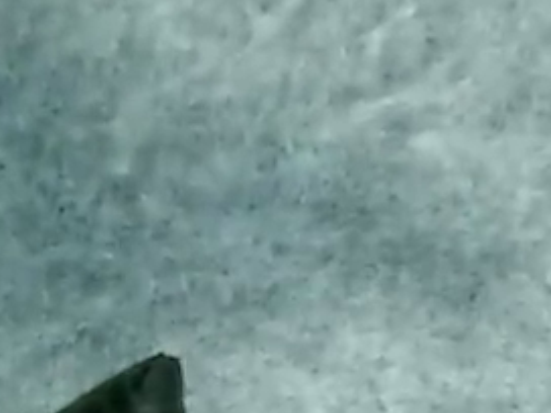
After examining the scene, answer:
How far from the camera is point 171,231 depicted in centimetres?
14.1

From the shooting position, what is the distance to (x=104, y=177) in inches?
5.49

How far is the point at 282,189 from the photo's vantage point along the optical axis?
14.0 centimetres

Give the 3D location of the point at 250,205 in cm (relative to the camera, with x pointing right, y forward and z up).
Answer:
(-0.4, 14.0, 0.0)

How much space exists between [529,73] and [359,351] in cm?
5.0

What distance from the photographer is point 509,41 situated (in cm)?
13.6

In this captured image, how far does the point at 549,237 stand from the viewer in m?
0.142

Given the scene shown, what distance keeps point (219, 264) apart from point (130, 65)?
0.109ft

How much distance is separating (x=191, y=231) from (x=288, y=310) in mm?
20

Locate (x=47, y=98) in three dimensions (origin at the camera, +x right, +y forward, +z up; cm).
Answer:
(-3.5, 13.8, 1.6)

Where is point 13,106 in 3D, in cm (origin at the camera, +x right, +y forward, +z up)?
(-4.0, 13.8, 1.5)

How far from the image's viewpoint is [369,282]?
143 millimetres

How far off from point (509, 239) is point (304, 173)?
0.033m

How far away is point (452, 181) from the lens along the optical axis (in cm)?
14.0

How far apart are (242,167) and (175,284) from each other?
21 mm

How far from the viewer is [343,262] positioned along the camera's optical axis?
142 mm

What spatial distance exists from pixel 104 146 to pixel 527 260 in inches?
2.66

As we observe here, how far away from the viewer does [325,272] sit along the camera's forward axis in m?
0.142
